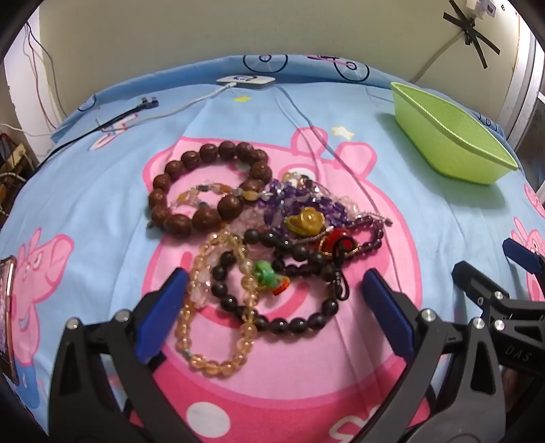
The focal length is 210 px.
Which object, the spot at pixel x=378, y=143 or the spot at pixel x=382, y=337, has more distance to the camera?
spot at pixel x=378, y=143
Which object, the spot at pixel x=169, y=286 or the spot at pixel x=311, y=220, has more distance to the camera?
spot at pixel x=311, y=220
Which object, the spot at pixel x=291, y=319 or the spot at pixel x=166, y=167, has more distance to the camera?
spot at pixel x=166, y=167
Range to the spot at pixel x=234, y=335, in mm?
93
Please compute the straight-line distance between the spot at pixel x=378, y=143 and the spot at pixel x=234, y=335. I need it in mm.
219
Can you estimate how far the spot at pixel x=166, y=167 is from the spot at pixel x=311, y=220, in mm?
123
